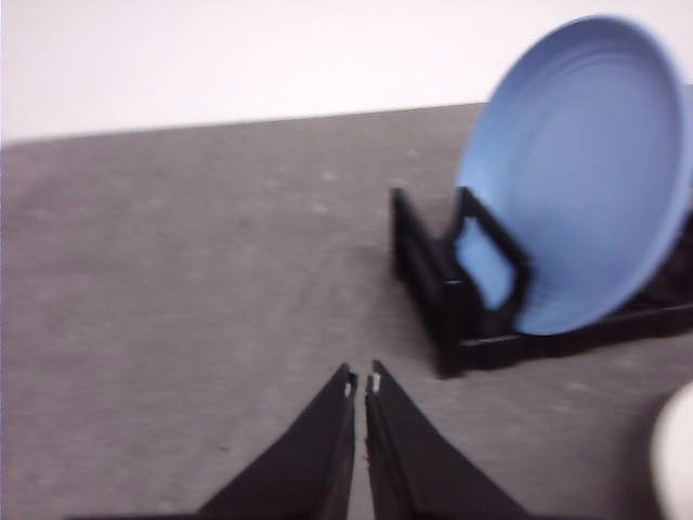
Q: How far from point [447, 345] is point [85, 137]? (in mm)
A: 617 mm
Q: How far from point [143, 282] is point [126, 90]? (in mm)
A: 375 mm
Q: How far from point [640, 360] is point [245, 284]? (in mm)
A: 296 mm
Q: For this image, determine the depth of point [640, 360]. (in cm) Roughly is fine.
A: 33 cm
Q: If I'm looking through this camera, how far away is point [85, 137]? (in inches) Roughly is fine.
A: 27 in
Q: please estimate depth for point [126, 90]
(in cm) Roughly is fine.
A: 66 cm
